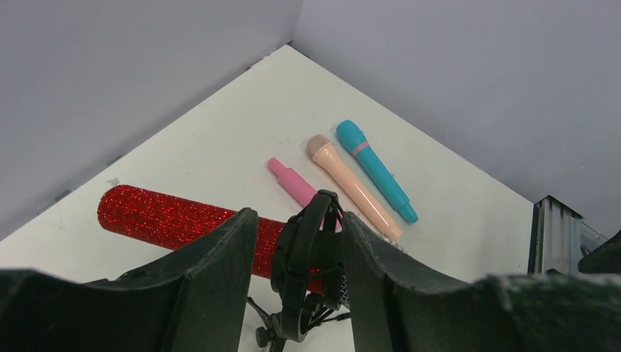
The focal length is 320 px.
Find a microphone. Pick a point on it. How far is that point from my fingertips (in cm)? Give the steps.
Where the fingertips would meet: pixel (297, 216), depth: about 14.9 cm
Microphone: pixel (322, 152), depth: about 57.1 cm
Forward = object depth - fingertip depth = 57.1 - 14.9 = 42.2 cm
Right of the fingertips: about 3.0 cm
Down from the fingertips: about -6.7 cm
Distance = sqrt(forward^2 + right^2 + down^2) = sqrt(42.2^2 + 3.0^2 + (-6.7)^2) = 42.8 cm
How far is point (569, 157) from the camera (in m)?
0.675
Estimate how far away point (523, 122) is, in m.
0.677
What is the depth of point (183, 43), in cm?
47.7
